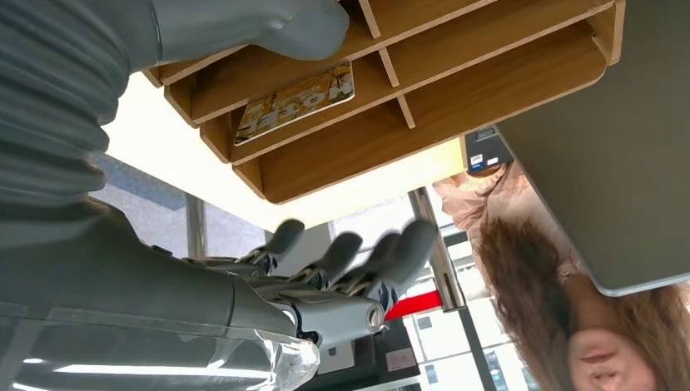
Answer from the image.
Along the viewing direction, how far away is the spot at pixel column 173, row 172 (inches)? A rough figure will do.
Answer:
Roughly 15 in.
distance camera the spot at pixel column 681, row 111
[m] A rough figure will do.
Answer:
Roughly 0.19 m.
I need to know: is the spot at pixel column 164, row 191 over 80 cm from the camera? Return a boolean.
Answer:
True
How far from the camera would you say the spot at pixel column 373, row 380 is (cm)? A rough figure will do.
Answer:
Roughly 84 cm.
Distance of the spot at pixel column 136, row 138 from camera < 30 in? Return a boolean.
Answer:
True
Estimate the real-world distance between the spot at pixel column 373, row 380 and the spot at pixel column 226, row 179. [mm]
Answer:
Roughly 648 mm.
